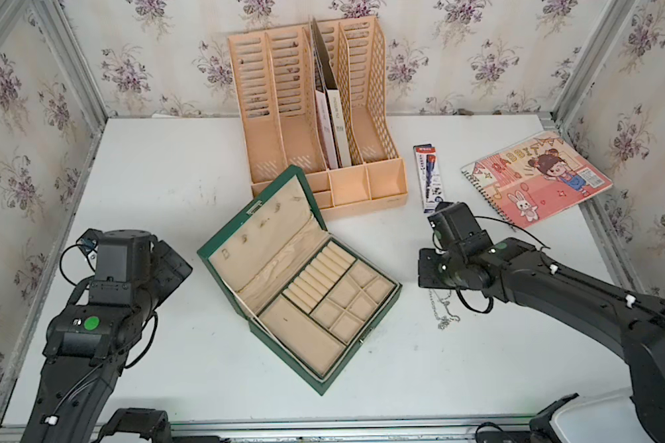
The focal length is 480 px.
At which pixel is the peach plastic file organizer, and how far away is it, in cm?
(275, 76), 113.1 cm
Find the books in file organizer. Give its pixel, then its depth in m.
(332, 116), 0.902 m
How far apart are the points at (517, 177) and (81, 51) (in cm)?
104.4
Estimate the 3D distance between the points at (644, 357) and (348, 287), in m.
0.52
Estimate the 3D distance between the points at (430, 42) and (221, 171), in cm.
56.7
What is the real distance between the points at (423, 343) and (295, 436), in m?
0.27
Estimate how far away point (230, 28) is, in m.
1.08
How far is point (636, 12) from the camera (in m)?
1.01
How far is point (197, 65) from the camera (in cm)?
116.1
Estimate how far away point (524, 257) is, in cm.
62.7
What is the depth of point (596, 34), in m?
1.09
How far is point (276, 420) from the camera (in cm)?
80.1
